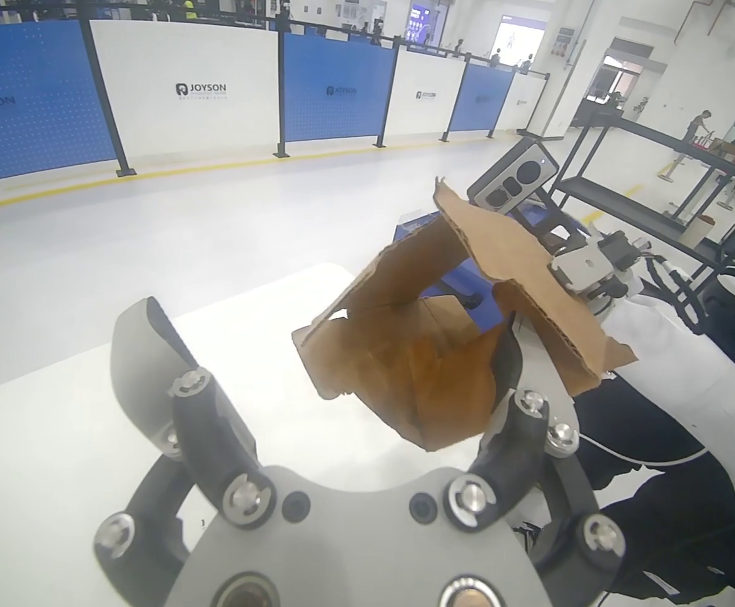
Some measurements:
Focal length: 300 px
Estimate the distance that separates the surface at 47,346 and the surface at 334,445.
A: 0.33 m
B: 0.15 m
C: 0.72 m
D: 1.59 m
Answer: D
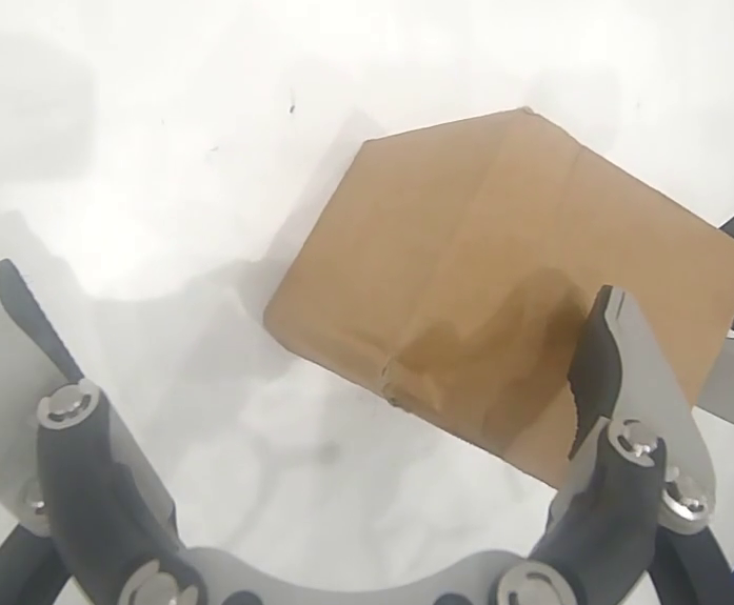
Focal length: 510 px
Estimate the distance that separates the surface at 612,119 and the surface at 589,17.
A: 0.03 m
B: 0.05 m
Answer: B
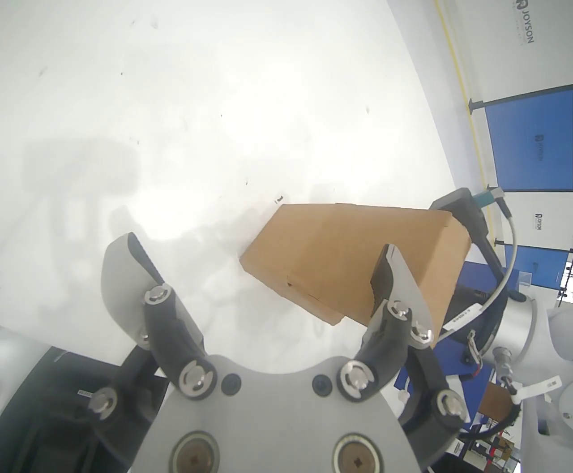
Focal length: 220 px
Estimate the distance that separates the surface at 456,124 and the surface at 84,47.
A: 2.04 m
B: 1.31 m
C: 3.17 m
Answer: C
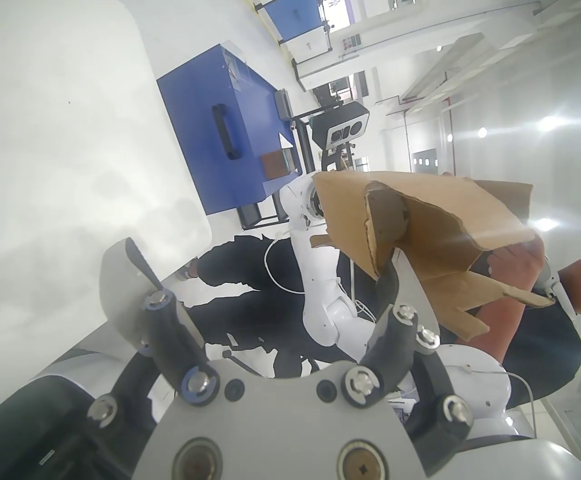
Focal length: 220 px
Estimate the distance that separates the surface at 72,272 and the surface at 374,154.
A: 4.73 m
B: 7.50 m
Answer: B
